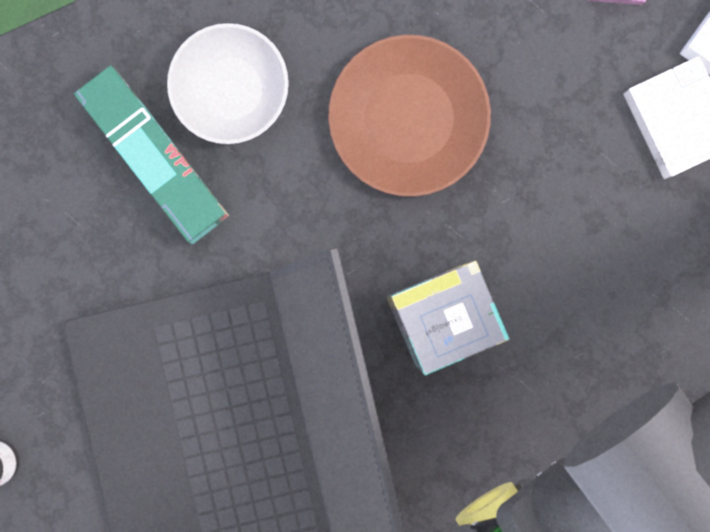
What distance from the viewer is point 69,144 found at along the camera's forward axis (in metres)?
1.27

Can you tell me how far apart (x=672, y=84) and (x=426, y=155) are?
0.25 meters

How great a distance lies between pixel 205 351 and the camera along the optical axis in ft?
4.11

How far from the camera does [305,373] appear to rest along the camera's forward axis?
1.21m

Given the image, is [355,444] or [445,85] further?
[445,85]

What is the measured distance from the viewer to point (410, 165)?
1264 millimetres

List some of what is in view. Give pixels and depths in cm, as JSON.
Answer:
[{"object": "box", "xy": [447, 317], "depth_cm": 107.2}, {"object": "plate", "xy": [409, 115], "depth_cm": 126.7}]

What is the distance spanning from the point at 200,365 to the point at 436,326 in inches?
11.37

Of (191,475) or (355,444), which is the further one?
(191,475)

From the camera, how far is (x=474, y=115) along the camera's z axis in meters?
1.25

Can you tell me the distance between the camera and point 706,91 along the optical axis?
1.24 m

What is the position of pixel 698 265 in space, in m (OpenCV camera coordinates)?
(0.341, 0.000, 1.267)

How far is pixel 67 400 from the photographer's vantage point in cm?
126.4

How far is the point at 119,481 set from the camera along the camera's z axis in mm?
1250

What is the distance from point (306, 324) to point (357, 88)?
0.819 ft

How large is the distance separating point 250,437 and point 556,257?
351 mm

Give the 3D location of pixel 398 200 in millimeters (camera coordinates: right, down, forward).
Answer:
(43, -65, 1269)
